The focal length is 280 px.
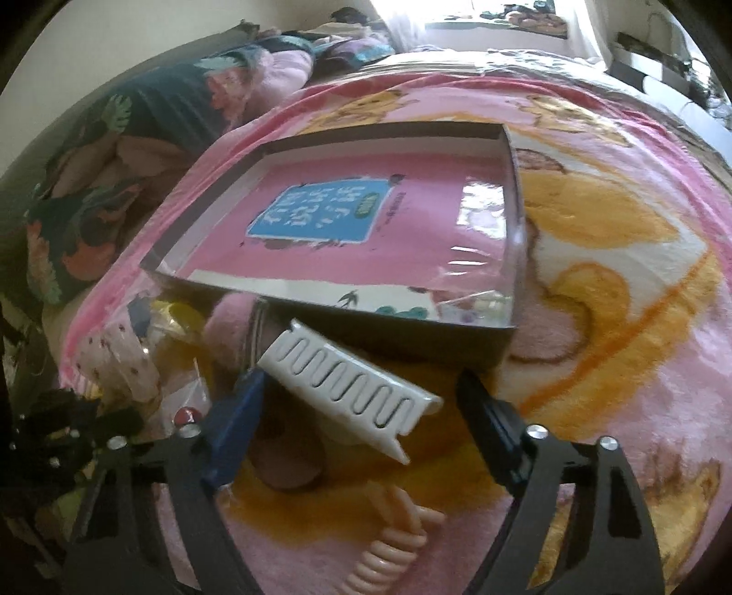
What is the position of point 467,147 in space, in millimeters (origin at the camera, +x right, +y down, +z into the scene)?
(103, -151, 233)

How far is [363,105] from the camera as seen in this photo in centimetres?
43.5

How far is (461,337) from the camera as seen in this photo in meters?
0.10

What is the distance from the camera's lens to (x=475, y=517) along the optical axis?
0.270ft

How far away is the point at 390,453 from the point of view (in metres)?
0.09

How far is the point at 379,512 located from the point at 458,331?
0.08m

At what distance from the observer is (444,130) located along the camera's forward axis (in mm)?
233

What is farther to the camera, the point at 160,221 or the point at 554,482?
the point at 160,221

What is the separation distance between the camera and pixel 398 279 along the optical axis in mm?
167

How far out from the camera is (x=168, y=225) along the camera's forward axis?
35.7 cm

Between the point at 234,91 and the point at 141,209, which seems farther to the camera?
the point at 141,209

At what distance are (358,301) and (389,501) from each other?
110mm

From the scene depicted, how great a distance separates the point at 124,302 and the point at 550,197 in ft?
1.53

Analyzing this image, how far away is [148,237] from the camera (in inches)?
14.22

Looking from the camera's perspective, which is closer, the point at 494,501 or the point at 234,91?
the point at 494,501

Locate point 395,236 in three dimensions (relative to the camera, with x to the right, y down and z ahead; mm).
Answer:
(22, -44, 189)

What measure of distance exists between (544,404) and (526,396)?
0.41 inches

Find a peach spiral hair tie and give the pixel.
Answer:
(389, 549)
